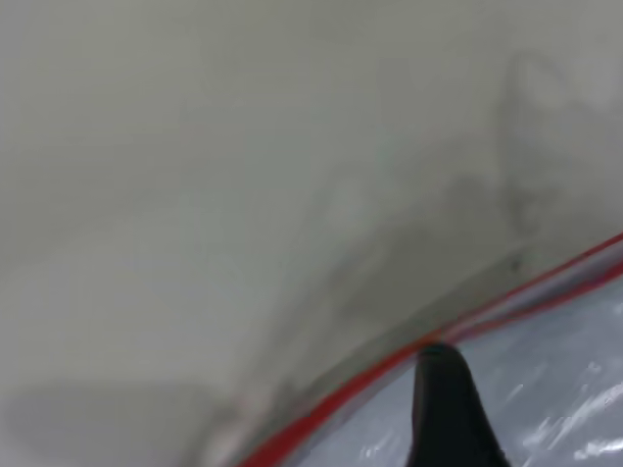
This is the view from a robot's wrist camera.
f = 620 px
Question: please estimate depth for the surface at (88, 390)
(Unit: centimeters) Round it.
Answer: 31 centimeters

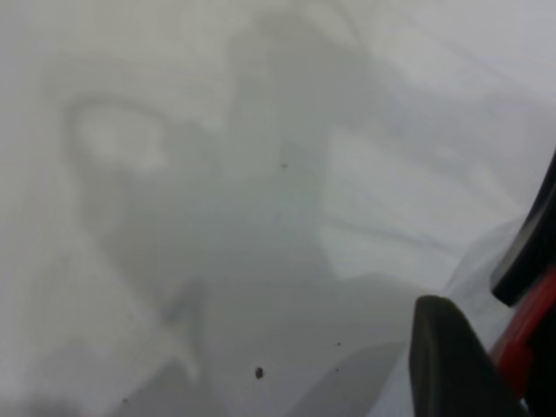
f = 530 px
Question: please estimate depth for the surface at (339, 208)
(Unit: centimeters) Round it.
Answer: 31 centimeters

